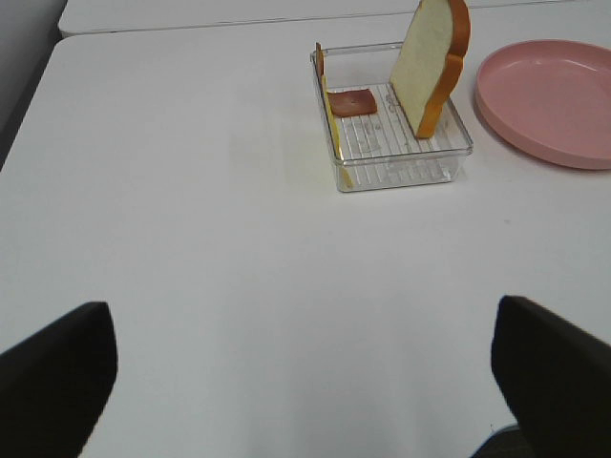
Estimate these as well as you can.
Depth to the spot at pixel (536, 377), please.
Answer: The camera sees the spot at pixel (536, 377) at a depth of 4.0 in.
Depth to the spot at pixel (587, 309), please.
Answer: The camera sees the spot at pixel (587, 309) at a depth of 15.2 in.
Depth to the spot at pixel (236, 316), please.
Answer: The camera sees the spot at pixel (236, 316) at a depth of 15.2 in.
Depth to the spot at pixel (111, 225), please.
Answer: The camera sees the spot at pixel (111, 225) at a depth of 17.7 in.
Depth to the spot at pixel (539, 285), please.
Answer: The camera sees the spot at pixel (539, 285) at a depth of 15.8 in.
Depth to the spot at pixel (332, 159), please.
Answer: The camera sees the spot at pixel (332, 159) at a depth of 18.2 in.
In the actual world, the spot at pixel (236, 316) is how far from the spot at pixel (332, 159)?
Answer: As the crow flies, the spot at pixel (236, 316) to the spot at pixel (332, 159) is 6.9 in.
distance the spot at pixel (587, 309) and the spot at pixel (111, 225)
Answer: The distance of the spot at pixel (587, 309) from the spot at pixel (111, 225) is about 16.7 in.
